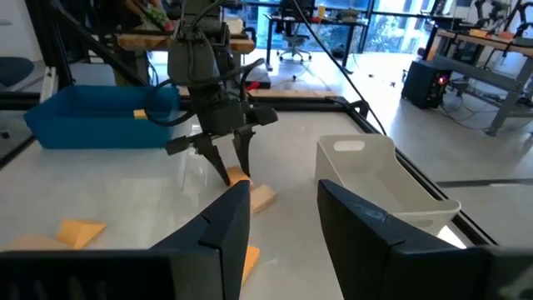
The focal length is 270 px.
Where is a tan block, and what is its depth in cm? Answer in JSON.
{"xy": [263, 195], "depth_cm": 42.3}
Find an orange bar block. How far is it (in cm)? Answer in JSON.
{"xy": [236, 173], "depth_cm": 44.9}
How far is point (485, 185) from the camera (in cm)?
190.5
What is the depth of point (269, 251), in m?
0.353
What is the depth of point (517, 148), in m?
2.407
